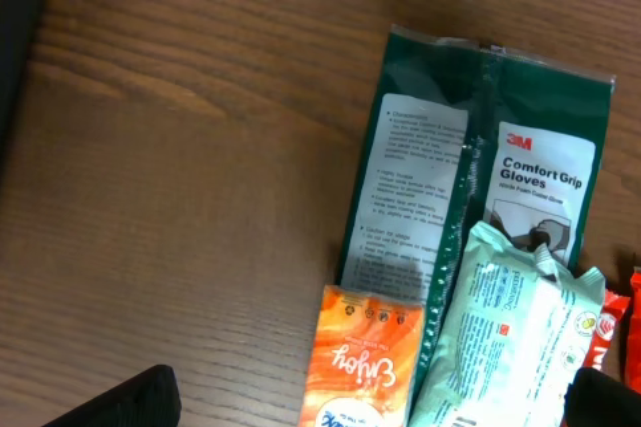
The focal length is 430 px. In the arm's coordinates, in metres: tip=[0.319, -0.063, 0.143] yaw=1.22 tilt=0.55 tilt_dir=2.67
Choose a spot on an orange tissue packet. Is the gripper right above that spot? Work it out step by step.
Orange tissue packet: at (358, 386)
Going straight down, the gripper lands at: (350, 331)
Gap right in the image ≈ 0.004 m
Gap up in the image ≈ -0.025 m
Image right, in the arm's axes = (cos(yaw), sin(yaw)) = (cos(1.22), sin(1.22)) = (0.344, 0.939)
Image up, in the arm's axes = (-sin(yaw), cos(yaw)) = (-0.939, 0.344)
Move = gap right · image right + gap up · image up = 0.004 · (0.344, 0.939) + (-0.025) · (-0.939, 0.344) = (0.025, -0.005) m
New position = tip + move = (0.319, -0.063) + (0.025, -0.005) = (0.344, -0.068) m
Length of the move = √(0.025² + (-0.005)²) = 0.025 m
Lined up (within 0.02 m)? 0.025 ≥ 0.02, so no
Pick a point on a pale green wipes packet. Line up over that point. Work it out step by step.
Pale green wipes packet: at (523, 310)
Going straight down, the gripper lands at: (350, 331)
Gap right in the image ≈ 0.087 m
Gap up in the image ≈ 0.009 m
Image right, in the arm's axes = (cos(yaw), sin(yaw)) = (cos(1.22), sin(1.22)) = (0.344, 0.939)
Image up, in the arm's axes = (-sin(yaw), cos(yaw)) = (-0.939, 0.344)
Move = gap right · image right + gap up · image up = 0.087 · (0.344, 0.939) + 0.009 · (-0.939, 0.344) = (0.021, 0.085) m
New position = tip + move = (0.319, -0.063) + (0.021, 0.085) = (0.340, 0.022) m
Length of the move = √(0.021² + 0.085²) = 0.088 m
Lined up before the move (within 0.02 m)? 0.088 ≥ 0.02, so no
